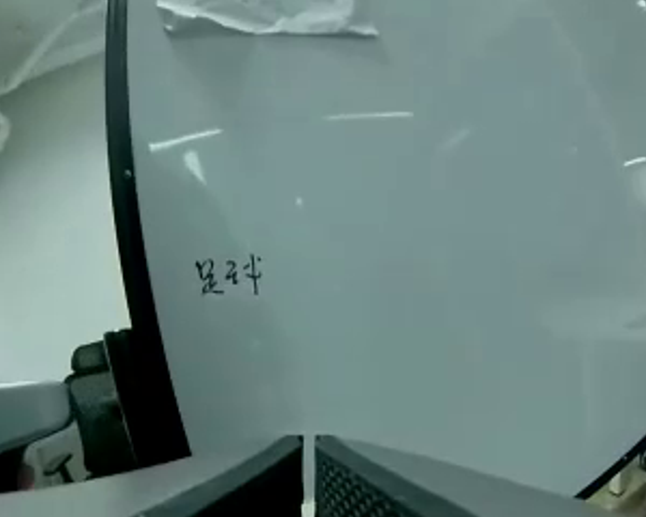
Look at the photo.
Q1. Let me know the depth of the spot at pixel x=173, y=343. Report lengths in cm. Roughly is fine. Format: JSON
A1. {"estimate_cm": 22}

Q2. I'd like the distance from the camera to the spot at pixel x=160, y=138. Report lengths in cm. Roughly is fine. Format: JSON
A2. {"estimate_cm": 23}

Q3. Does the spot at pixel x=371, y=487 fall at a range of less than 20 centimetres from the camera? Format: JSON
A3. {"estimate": true}

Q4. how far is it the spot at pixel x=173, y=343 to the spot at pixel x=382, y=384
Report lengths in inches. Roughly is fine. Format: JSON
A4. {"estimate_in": 6}

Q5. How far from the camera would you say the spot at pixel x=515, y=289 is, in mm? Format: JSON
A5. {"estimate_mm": 289}

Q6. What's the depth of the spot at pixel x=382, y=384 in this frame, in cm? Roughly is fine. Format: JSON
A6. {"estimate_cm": 24}

